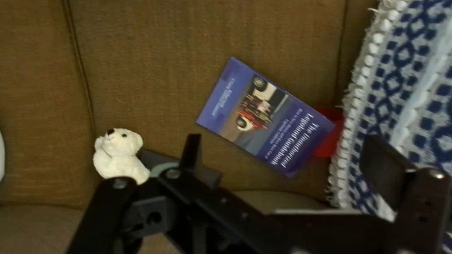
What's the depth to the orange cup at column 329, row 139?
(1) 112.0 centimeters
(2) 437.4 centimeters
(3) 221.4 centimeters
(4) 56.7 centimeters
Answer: 4
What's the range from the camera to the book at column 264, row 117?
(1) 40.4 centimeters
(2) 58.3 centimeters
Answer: 2
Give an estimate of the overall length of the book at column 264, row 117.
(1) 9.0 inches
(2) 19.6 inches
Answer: 1
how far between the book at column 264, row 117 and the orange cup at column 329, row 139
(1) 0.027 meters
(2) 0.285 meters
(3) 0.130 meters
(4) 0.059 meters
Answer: 3
